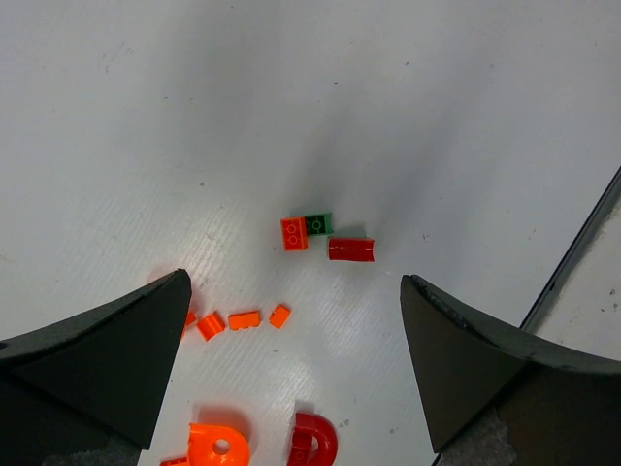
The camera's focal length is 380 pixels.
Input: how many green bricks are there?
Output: just one
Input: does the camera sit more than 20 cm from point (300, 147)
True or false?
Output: true
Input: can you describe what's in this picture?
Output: a gripper's two dark fingers reach over a pale, scuffed surface with small colourful toy bricks and a couple of curved pieces scattered on it.
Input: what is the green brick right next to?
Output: it's right next to a small red-orange brick with studs.
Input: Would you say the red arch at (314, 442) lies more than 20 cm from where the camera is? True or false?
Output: true
